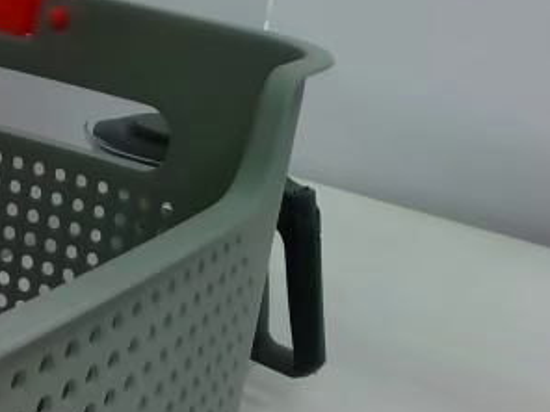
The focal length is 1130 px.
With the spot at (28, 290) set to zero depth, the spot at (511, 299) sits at 28.8 cm.
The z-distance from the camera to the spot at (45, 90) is 68.5 cm.
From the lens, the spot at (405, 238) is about 84.7 cm away.
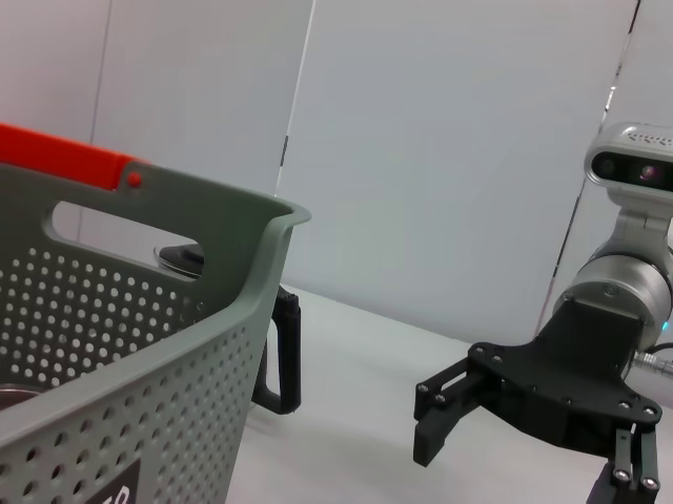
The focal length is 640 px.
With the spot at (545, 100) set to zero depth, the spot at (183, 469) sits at -52.4 cm.
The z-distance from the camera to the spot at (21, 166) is 40.1 cm.
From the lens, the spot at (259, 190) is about 86.6 cm away.
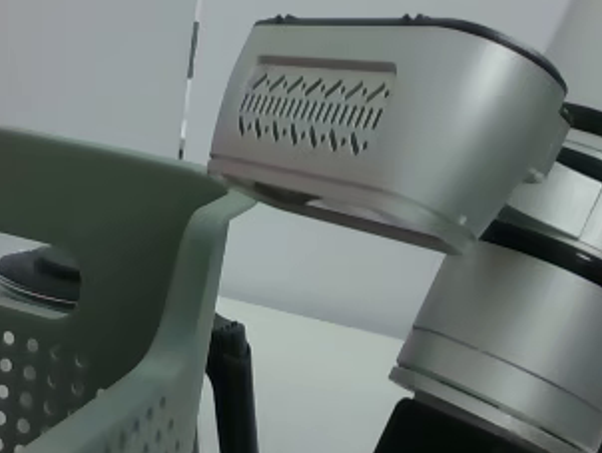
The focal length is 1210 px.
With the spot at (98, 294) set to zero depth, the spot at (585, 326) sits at -11.8 cm.
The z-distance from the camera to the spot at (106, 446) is 29.0 cm.
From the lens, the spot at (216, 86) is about 93.7 cm away.
